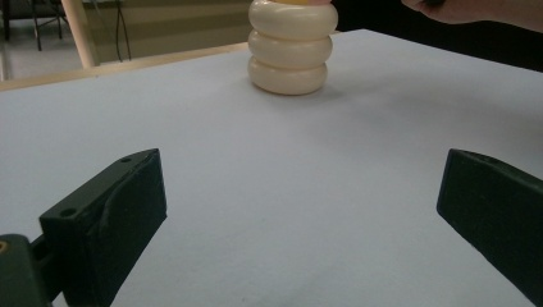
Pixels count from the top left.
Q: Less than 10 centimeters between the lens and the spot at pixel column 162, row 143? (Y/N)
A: N
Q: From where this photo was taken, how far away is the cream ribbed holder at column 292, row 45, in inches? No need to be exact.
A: 12 inches
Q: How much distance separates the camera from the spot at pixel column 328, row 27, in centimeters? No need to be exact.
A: 30 centimeters
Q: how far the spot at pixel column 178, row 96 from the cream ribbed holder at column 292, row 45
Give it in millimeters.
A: 142 millimeters
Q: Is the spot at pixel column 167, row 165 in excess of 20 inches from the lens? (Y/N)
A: N
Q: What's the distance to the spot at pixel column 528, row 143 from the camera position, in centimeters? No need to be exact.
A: 28 centimeters
